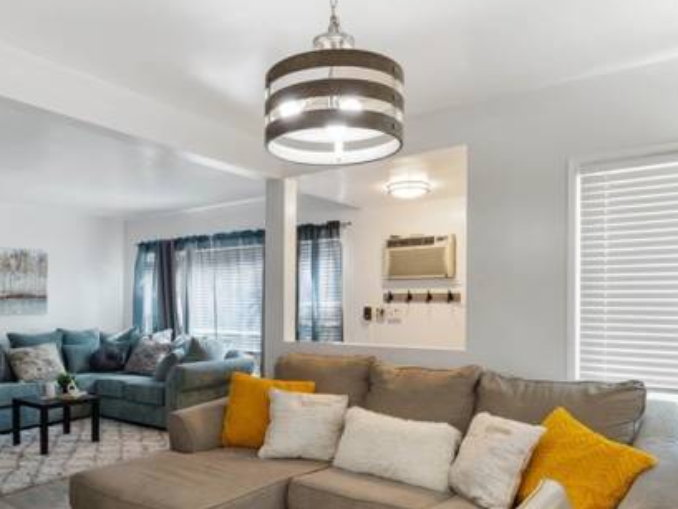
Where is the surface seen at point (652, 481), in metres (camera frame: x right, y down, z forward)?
(1.07, 0.79, 2.01)

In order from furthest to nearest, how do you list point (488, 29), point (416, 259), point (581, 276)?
point (416, 259) → point (581, 276) → point (488, 29)

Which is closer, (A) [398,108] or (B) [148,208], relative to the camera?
(A) [398,108]

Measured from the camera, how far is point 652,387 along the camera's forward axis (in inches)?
117

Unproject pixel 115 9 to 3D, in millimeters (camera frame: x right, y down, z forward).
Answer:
(-907, -974, 2346)

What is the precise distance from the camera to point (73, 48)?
2.67m

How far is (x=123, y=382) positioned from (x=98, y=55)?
3840 millimetres

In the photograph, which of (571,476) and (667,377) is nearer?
(571,476)

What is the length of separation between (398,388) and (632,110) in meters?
1.81

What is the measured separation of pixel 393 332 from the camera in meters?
5.84

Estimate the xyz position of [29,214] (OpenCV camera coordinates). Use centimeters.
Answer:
(-369, -46, 658)

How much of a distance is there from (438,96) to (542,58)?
633 mm

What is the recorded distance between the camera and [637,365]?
3.00 m

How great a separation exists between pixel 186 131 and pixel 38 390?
347cm

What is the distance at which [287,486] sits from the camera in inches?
99.1

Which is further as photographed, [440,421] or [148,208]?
[148,208]

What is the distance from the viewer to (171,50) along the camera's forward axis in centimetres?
271

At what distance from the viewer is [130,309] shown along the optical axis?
7.59 meters

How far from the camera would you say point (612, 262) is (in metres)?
3.11

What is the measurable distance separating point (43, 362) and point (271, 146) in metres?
4.98

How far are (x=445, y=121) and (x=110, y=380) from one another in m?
4.27

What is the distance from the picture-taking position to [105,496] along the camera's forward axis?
7.47ft

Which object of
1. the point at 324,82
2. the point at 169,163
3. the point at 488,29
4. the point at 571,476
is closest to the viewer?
the point at 324,82
